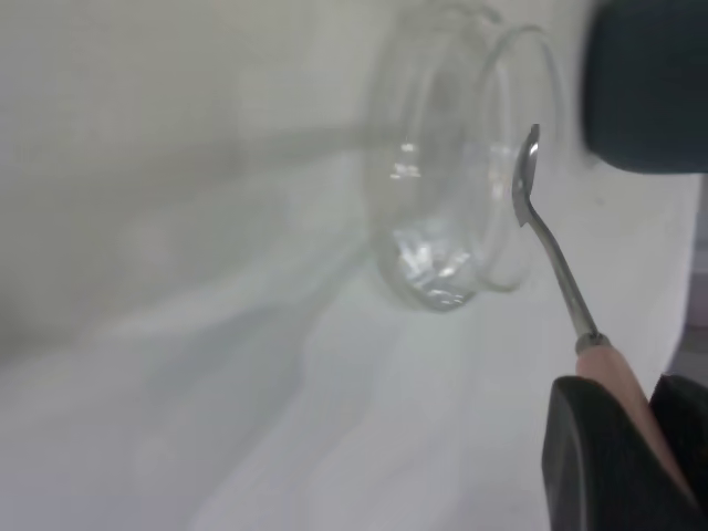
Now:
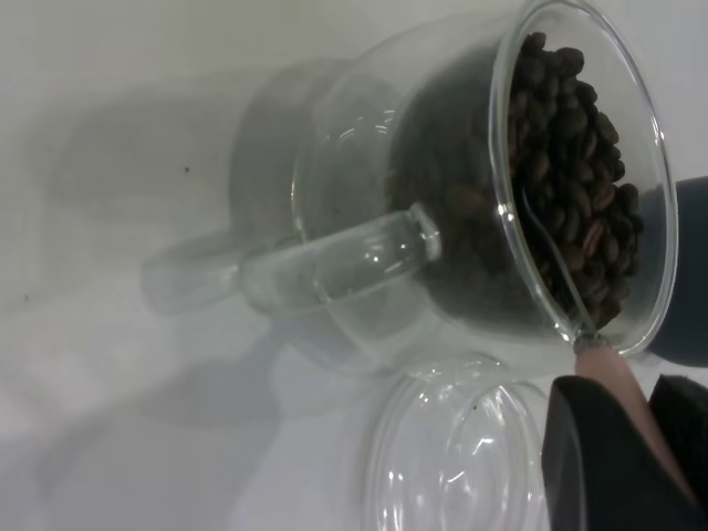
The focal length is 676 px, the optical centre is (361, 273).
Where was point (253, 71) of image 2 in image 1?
out of view
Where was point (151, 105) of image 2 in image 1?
out of view
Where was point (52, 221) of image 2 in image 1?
out of view
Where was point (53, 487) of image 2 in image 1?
out of view
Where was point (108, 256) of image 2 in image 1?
out of view
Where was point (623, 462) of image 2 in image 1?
on the gripper
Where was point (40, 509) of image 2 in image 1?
out of view
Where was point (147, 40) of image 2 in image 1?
out of view
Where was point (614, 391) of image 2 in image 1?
on the gripper
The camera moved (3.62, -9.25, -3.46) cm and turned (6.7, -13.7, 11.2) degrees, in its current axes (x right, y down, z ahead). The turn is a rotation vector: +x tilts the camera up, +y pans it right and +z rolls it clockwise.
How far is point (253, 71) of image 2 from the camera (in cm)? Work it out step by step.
Same point in image 1: out of view, so can't triangulate
Depth ~ 19.7 cm
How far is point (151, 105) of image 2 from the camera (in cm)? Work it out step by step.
Same point in image 1: out of view, so can't triangulate
Depth ~ 17.3 cm
